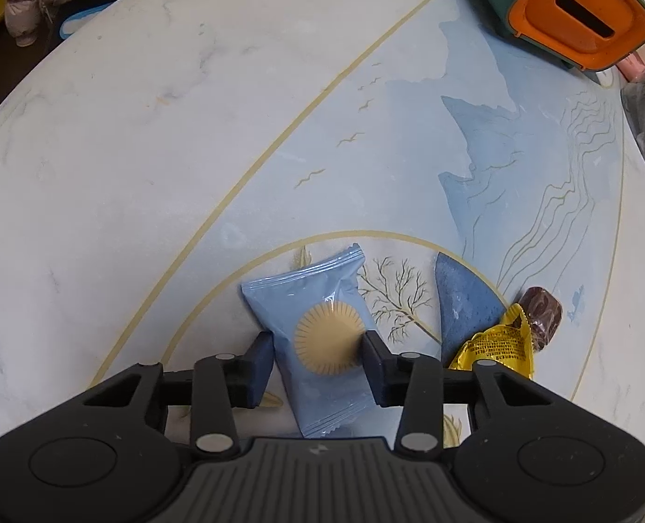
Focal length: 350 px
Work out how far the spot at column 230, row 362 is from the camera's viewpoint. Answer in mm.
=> 107
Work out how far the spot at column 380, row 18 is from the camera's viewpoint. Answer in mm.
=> 228
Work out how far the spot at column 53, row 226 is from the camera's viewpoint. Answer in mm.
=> 151
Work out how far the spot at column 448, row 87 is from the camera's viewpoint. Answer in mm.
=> 229
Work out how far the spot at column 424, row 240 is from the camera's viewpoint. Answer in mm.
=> 200
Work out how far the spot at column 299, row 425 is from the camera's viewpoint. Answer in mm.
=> 155
